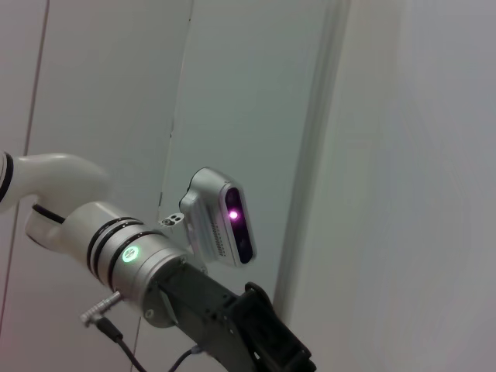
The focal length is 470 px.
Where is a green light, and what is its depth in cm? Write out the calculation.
Location: (129, 253)
Edges: (123, 260), (137, 246)
Apparent span = √((137 - 123)² + (260 - 246)²) = 20 px
True span ≈ 1.5 cm
Distance from the camera = focal length · true span / apparent span = 470 · 1.5 / 20 = 35.2 cm
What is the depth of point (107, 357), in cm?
151.7
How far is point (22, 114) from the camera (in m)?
1.42
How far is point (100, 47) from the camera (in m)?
1.43
